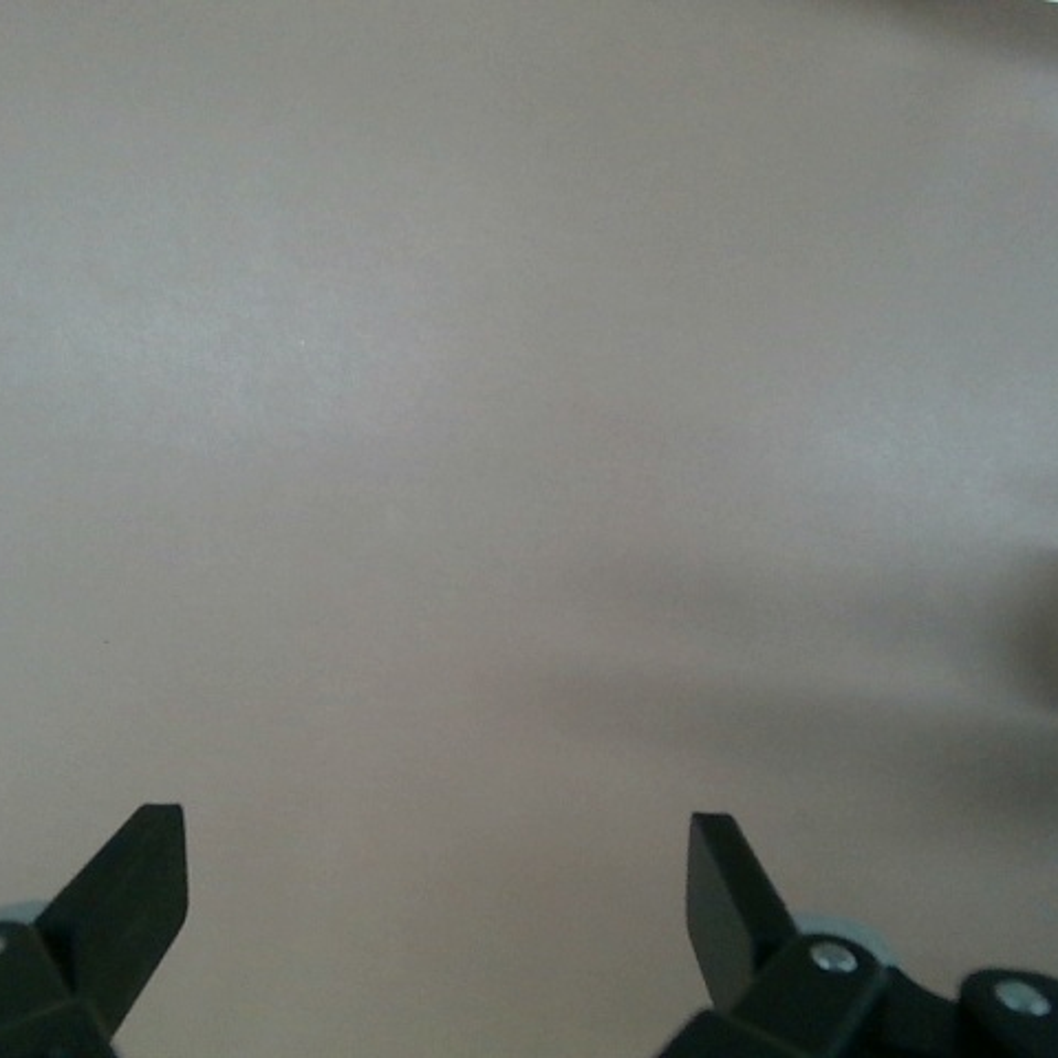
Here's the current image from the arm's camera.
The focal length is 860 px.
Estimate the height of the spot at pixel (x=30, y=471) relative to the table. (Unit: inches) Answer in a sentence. Relative to the table, the height of the spot at pixel (x=30, y=471) is 0.0 inches.
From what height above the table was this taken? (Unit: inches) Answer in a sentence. The camera is 23.5 inches above the table.
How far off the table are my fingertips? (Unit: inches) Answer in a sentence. To bring its tips level with the table, the hand must descend 17.3 inches.
